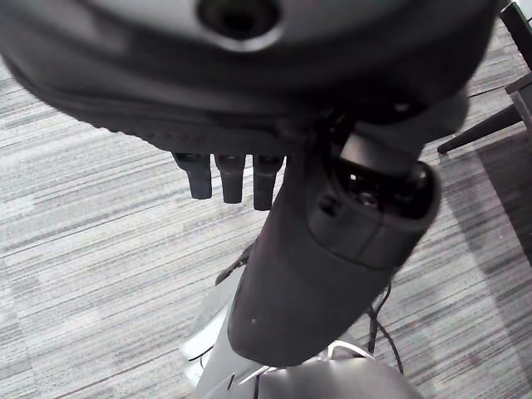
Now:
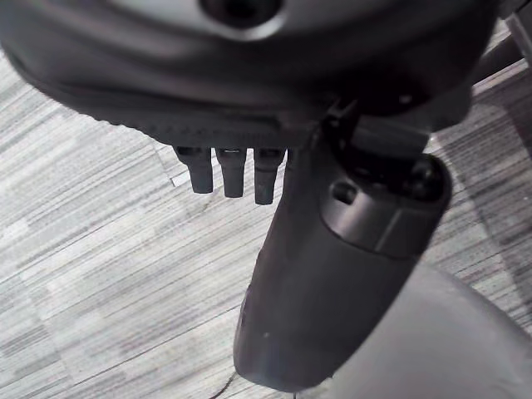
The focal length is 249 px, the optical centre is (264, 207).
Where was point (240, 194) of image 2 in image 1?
on the gripper
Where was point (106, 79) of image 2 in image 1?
on the gripper
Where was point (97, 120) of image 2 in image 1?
on the gripper
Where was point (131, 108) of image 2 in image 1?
on the gripper
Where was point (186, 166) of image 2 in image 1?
moved
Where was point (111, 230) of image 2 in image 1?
on the gripper
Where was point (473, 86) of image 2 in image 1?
on the gripper
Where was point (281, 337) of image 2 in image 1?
on the gripper
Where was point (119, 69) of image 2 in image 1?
on the gripper
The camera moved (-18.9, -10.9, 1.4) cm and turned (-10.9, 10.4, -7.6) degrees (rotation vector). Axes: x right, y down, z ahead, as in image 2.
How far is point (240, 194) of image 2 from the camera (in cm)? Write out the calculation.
In image 1: it moves with the camera, so can't triangulate
Depth ≈ 6.5 cm
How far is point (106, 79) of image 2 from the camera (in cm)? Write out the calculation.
In image 1: it moves with the camera, so can't triangulate
Depth ≈ 4.3 cm
